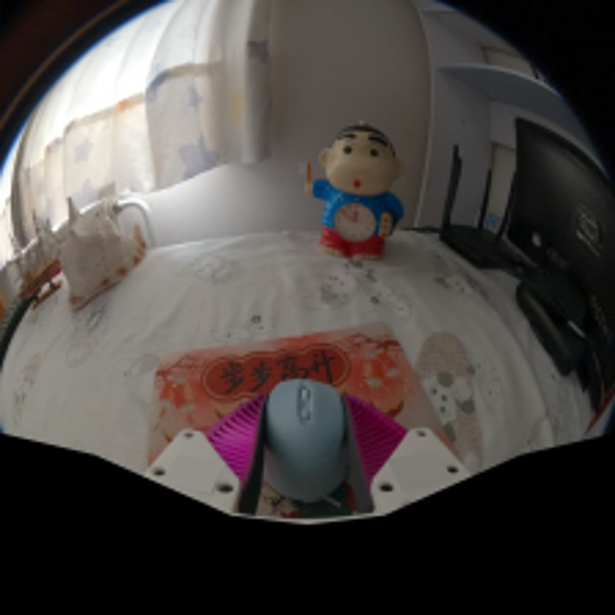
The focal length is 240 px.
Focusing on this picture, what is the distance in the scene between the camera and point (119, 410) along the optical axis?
0.165 m

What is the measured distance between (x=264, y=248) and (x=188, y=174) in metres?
0.280

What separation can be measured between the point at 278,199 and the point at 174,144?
1.052 ft

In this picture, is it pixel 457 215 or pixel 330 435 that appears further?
pixel 457 215

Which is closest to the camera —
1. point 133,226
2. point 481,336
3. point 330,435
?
point 330,435

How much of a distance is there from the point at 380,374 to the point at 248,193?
55.8cm

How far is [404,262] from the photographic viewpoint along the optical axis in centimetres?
38.5

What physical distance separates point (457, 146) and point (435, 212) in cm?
34.9

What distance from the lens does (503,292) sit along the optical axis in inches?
13.30

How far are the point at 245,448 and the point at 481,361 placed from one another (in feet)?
0.904

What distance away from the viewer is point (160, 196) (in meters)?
0.523

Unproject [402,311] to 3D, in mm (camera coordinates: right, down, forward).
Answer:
(121, 7, 291)

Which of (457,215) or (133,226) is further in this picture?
(457,215)

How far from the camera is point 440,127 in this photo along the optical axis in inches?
17.58

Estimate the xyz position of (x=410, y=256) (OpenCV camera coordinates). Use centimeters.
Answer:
(18.6, -9.0, 40.1)

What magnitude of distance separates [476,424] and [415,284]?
0.226m

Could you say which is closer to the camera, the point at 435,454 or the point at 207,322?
the point at 435,454

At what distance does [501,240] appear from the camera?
0.449m

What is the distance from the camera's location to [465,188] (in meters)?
0.577

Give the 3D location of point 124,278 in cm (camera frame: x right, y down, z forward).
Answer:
(-32.6, -4.9, 33.3)

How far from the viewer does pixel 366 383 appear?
0.214m

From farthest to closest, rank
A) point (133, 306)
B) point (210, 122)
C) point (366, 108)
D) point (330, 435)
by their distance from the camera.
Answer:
point (366, 108) > point (210, 122) > point (133, 306) > point (330, 435)

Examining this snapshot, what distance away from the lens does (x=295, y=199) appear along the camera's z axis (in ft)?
1.981
